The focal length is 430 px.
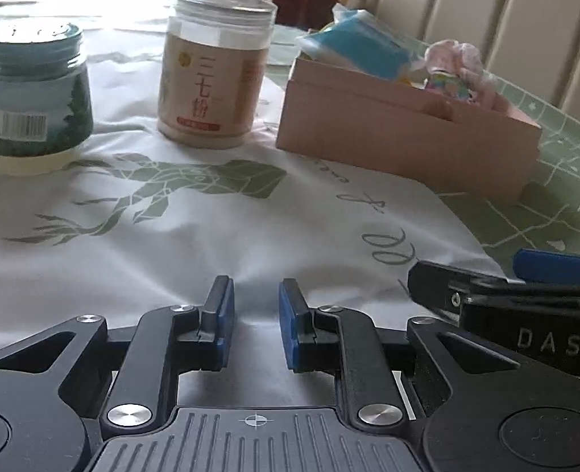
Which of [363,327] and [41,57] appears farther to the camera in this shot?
[41,57]

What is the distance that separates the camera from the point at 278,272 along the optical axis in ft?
0.602

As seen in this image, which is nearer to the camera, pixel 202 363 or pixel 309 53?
pixel 202 363

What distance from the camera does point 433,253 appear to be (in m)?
0.219

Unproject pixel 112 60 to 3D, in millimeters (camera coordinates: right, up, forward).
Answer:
(-195, 191, 412)

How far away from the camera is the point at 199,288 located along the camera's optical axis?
0.544 ft

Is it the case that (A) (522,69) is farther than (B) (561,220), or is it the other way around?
(A) (522,69)

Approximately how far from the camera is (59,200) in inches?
7.46

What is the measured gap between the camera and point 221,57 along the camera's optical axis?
0.819 feet

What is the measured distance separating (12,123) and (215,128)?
0.136 metres

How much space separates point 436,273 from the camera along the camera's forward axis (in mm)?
178

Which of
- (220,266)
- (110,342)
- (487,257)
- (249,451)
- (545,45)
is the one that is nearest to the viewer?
(249,451)

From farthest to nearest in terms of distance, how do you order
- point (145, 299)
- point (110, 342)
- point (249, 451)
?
1. point (145, 299)
2. point (110, 342)
3. point (249, 451)

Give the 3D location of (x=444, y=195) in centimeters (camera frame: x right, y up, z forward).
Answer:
(10.9, 2.7, 28.5)

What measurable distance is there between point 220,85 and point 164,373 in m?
0.226

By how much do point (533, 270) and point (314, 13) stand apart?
887 millimetres

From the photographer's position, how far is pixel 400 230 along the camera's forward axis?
0.226 meters

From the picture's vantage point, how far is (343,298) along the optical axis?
0.178 m

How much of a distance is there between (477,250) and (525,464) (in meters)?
0.202

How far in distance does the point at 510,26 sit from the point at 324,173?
0.663 m

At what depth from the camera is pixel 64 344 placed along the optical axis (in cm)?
8.3

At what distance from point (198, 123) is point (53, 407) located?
24.3 centimetres

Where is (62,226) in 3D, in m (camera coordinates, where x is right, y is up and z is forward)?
(-0.103, 0.002, 0.173)
